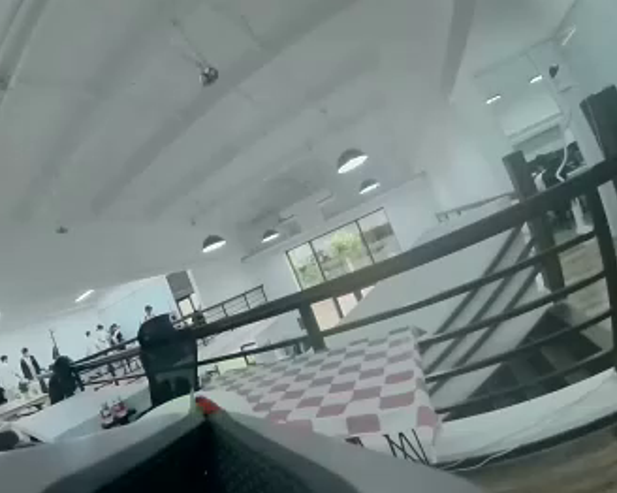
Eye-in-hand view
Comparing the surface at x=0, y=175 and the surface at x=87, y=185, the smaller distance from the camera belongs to the surface at x=0, y=175.
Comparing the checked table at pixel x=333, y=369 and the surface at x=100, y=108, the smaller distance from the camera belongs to the checked table at pixel x=333, y=369.
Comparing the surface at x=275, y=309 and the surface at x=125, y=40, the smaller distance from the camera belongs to the surface at x=275, y=309.
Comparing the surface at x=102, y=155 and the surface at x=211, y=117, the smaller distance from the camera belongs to the surface at x=102, y=155.
